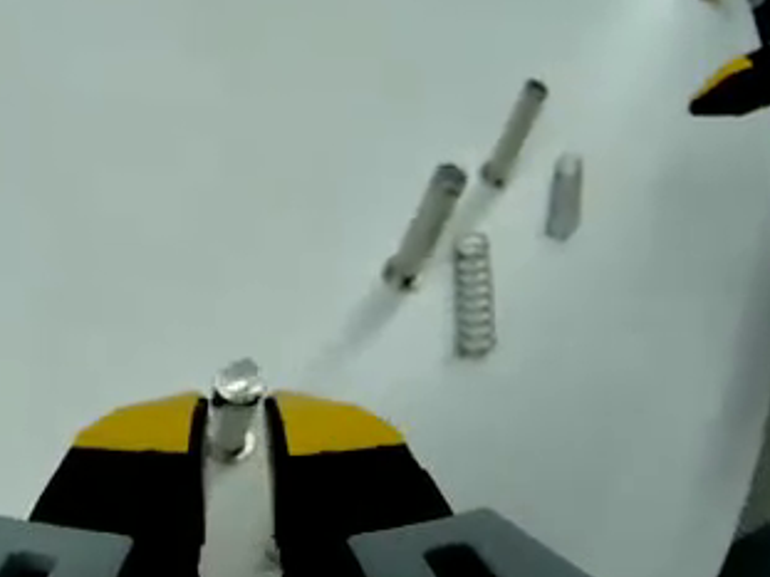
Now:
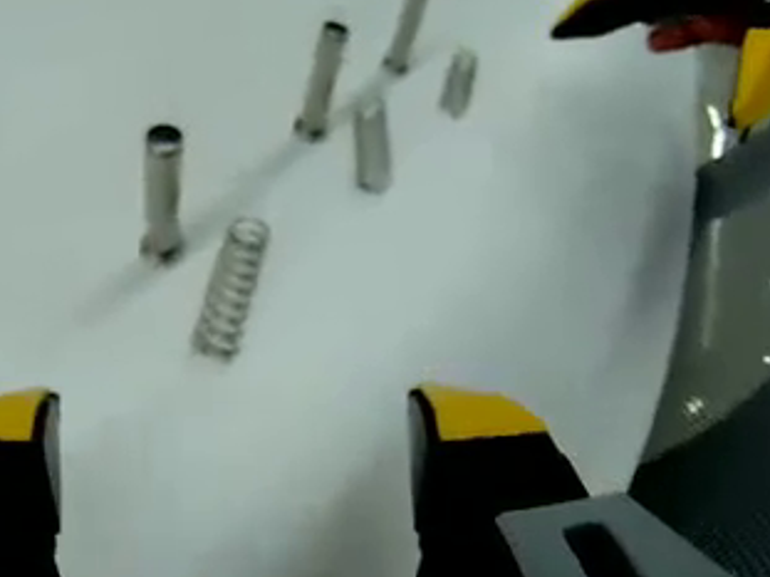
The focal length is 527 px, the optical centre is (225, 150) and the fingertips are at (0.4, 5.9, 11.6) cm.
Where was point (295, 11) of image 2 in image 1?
[369, 62]
